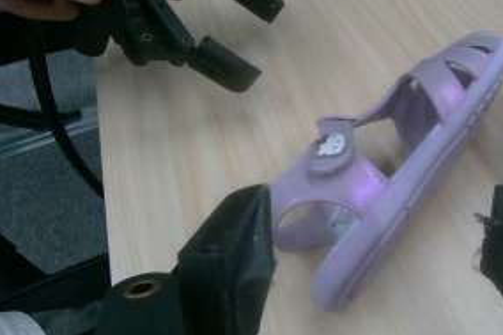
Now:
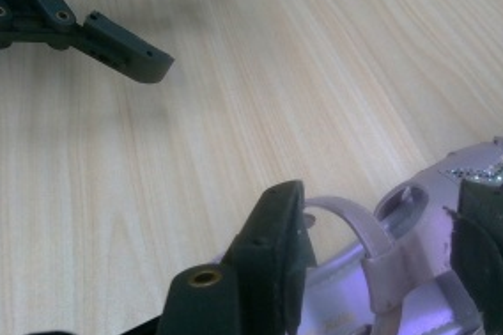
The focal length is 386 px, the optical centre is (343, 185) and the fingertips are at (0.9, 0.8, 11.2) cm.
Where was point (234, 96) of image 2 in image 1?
[303, 104]
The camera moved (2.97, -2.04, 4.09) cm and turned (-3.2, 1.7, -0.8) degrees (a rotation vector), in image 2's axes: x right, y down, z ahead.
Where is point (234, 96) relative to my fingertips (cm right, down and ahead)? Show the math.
In image 1: (303, 104)
Lens distortion: small
With the camera's turn undone = (303, 104) rotated by (3.2, -1.7, 0.8) degrees = (292, 80)
Parallax in x = 292 - 234 = 58 px
Pixels from centre = 292 - 343 = -51 px
Depth = (focal length * move right - pixels from centre * move ahead) / parallax = (386 * 2.97 - (-51) * 4.09) / 58 = (1146.42 - (-208.59)) / 58 = 1355.01 / 58 = 23.4 cm
Right of the camera = (x - centre x) * depth / focal length = (234 - 343) * 23.4 / 386 = -6.6 cm
Down from the camera = (y - centre y) * depth / focal length = (96 - 185) * 23.4 / 386 = -5.4 cm
From the fingertips = (right, down, depth) - fingertips = (-6.6, -5.4, 23.4) - (0.9, 0.8, 11.2) = (-7.5, -6.2, 12.2) cm
Would closing now pinch that exact spot? no
